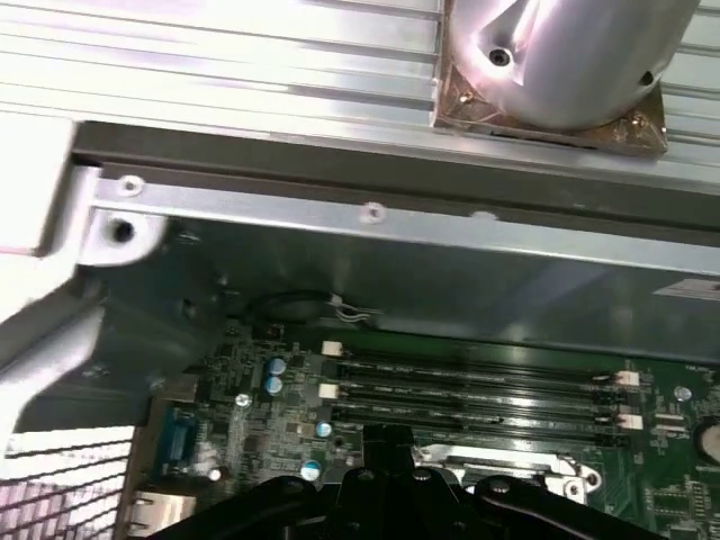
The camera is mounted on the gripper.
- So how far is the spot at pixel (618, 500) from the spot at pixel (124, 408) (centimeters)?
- 23.1 centimeters
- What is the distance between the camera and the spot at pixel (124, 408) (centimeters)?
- 16.8 centimeters
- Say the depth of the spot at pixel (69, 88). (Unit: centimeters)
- 28.8 centimeters
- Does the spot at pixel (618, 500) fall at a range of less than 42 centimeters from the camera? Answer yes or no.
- yes
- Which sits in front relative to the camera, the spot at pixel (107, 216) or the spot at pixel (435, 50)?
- the spot at pixel (107, 216)
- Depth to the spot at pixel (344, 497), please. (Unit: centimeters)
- 9.9 centimeters
